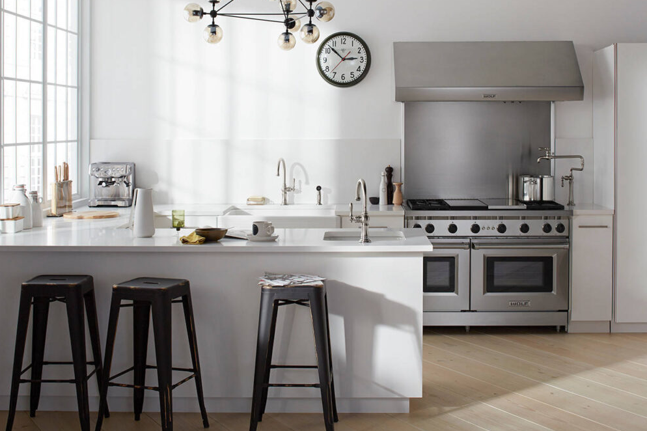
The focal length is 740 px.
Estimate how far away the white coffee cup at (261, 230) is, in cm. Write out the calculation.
Opposite edges: (251, 229), (274, 229)
True size ~ 11.8 cm
Size in the image = 274 - 251 = 23 px
Depth = focal length * true size / size in the image = 740 * 11.8 / 23 = 379.7 cm
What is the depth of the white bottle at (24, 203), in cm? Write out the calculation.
Opposite edges: (14, 186), (31, 228)
True size ~ 27.4 cm
Size in the image = sqrt((31 - 14)**2 + (228 - 186)**2) = 45 px
Depth = focal length * true size / size in the image = 740 * 27.4 / 45 = 450.6 cm
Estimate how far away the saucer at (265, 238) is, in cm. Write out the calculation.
Opposite edges: (248, 238), (277, 238)
True size ~ 15.4 cm
Size in the image = 277 - 248 = 29 px
Depth = focal length * true size / size in the image = 740 * 15.4 / 29 = 393.0 cm
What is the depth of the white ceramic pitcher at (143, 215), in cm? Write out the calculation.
Opposite edges: (143, 188), (143, 237)
True size ~ 26.8 cm
Size in the image = 237 - 188 = 49 px
Depth = focal length * true size / size in the image = 740 * 26.8 / 49 = 404.7 cm
